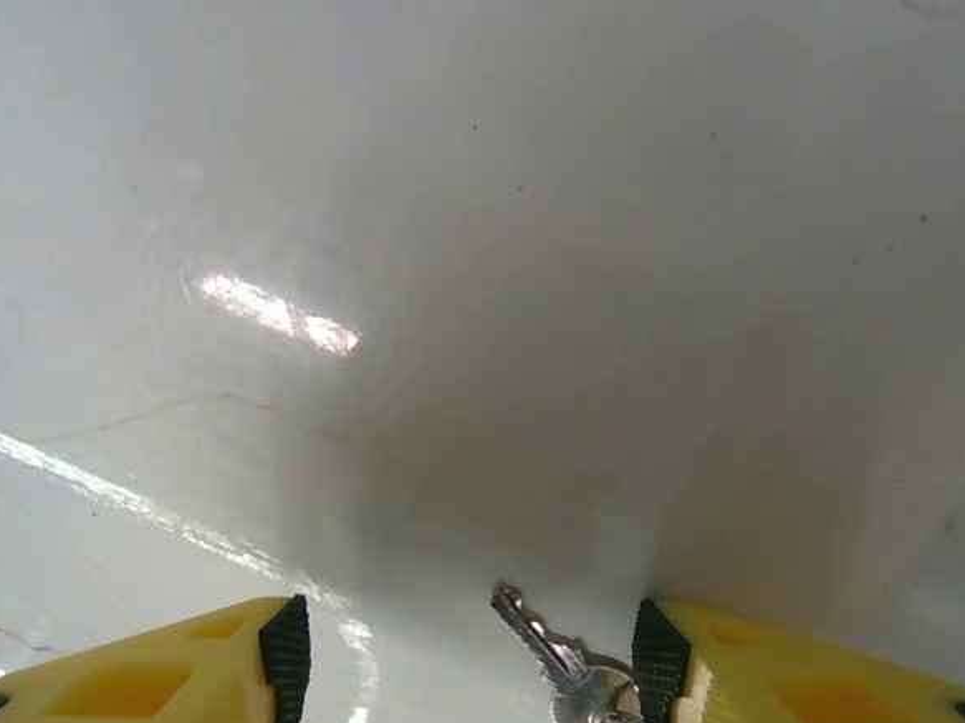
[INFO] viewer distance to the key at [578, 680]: 0.100 m
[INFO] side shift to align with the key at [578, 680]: right: 0.016 m
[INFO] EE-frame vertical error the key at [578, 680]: down: 0.012 m
